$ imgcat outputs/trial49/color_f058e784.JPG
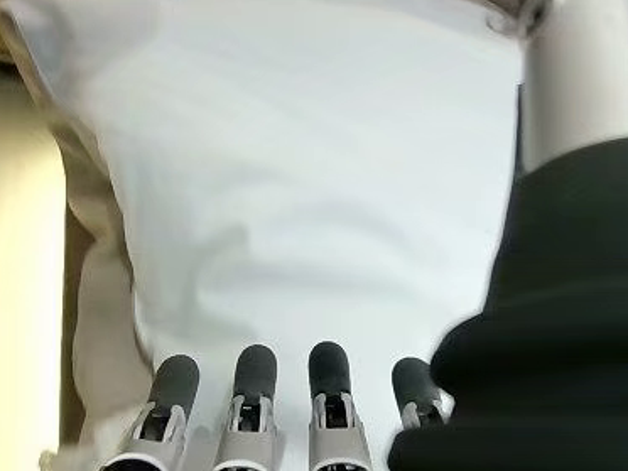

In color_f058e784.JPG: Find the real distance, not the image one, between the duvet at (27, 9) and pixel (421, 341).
427 mm
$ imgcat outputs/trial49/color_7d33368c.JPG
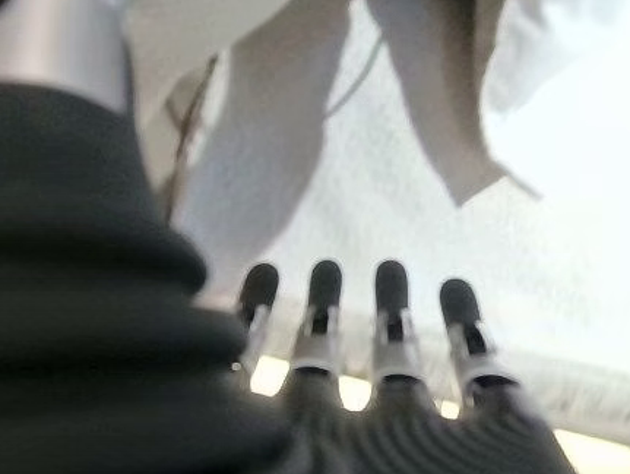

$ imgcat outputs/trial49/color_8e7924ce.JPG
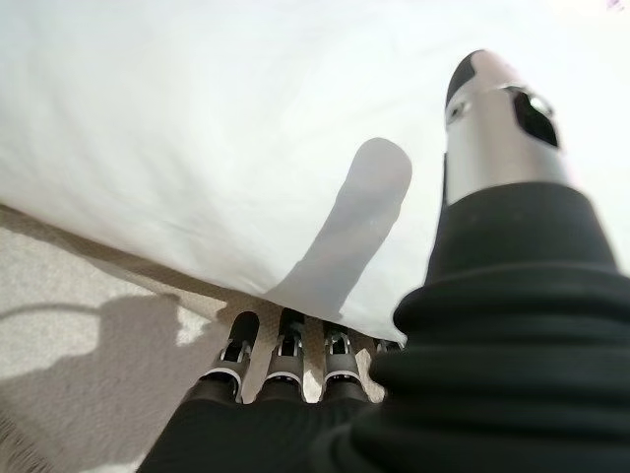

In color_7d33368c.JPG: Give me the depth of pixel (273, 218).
322 mm
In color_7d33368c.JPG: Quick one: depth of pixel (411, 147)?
362 mm
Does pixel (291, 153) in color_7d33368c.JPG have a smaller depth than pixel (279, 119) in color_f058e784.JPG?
yes
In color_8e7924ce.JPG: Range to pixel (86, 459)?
147 mm
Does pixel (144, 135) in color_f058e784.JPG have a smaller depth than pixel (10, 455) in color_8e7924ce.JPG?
no
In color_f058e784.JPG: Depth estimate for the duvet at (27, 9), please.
443 mm
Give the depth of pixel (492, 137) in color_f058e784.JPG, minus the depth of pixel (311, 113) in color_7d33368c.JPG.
162 mm
